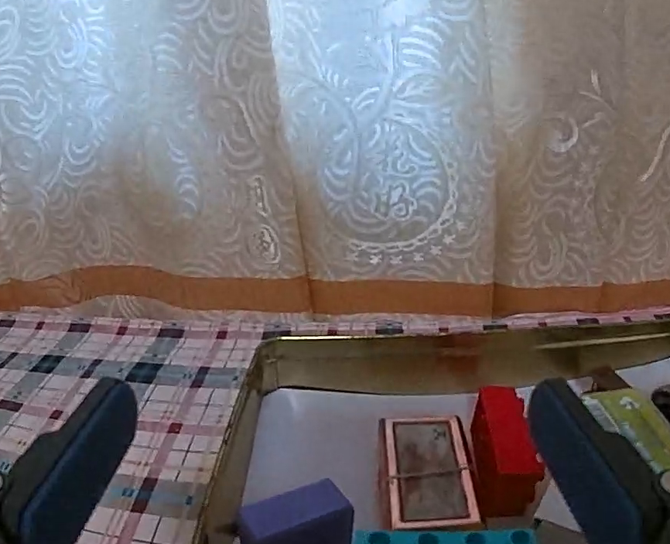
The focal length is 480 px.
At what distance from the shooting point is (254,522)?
145mm

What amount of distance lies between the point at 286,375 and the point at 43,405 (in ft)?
0.552

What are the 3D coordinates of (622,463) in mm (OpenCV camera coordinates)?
(51, 35, 69)

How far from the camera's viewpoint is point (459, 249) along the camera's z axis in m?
0.350

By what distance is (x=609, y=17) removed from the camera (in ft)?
0.871

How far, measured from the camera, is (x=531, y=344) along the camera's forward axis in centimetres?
25.9

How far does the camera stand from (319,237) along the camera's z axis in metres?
0.359

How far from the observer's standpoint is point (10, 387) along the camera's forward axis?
27.4 cm

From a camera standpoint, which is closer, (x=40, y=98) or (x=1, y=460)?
(x=1, y=460)

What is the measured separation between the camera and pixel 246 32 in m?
0.278

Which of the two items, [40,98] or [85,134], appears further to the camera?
[85,134]

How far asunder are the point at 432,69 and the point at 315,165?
0.107m

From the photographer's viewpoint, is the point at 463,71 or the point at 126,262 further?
the point at 126,262

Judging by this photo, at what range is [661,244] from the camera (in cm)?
33.9

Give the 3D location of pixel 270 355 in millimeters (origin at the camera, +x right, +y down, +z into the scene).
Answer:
(-35, 46, 255)

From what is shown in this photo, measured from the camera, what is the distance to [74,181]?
356mm

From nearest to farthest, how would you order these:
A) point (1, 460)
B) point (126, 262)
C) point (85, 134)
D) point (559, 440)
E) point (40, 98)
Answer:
point (559, 440)
point (1, 460)
point (40, 98)
point (85, 134)
point (126, 262)

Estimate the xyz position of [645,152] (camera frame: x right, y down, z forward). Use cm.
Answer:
(24.5, -9.1, 30.6)

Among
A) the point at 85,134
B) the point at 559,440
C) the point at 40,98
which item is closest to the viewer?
the point at 559,440

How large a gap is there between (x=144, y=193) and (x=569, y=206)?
1.104ft

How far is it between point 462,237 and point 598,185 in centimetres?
11.9

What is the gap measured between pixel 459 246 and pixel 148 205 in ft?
0.811

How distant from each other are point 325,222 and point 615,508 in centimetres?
30.5
